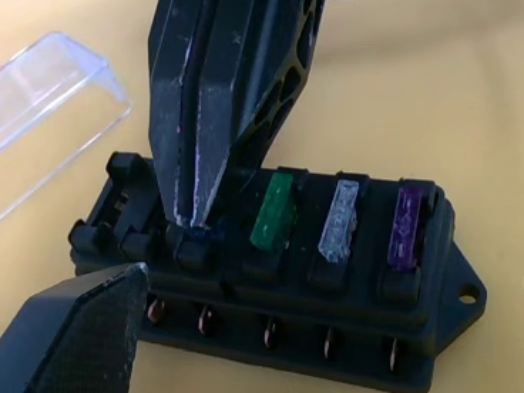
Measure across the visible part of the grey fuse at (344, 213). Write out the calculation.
Physical size ≈ 2.1 cm
Opposite edges: (329, 263), (354, 181)
Apparent size = √((354 - 329)² + (263 - 181)²) = 86 px
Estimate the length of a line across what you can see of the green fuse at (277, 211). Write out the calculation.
Physical size ≈ 2.0 cm
Opposite edges: (264, 251), (290, 174)
Apparent size = √((290 - 264)² + (251 - 174)²) = 81 px
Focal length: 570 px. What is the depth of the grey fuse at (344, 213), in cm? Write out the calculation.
Distance from the camera = focal length · physical size / apparent size = 570 · 2.1 / 86 = 13.9 cm
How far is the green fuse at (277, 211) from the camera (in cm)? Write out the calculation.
Distance from the camera = focal length · physical size / apparent size = 570 · 2.0 / 81 = 14.1 cm
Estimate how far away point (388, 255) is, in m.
0.13
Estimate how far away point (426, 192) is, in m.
0.13
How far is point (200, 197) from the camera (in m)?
0.13
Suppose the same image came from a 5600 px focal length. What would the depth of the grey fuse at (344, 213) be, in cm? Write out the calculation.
Distance from the camera = focal length · physical size / apparent size = 5600 · 2.1 / 86 = 136.7 cm
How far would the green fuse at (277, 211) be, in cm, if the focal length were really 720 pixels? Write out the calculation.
Distance from the camera = focal length · physical size / apparent size = 720 · 2.0 / 81 = 17.8 cm
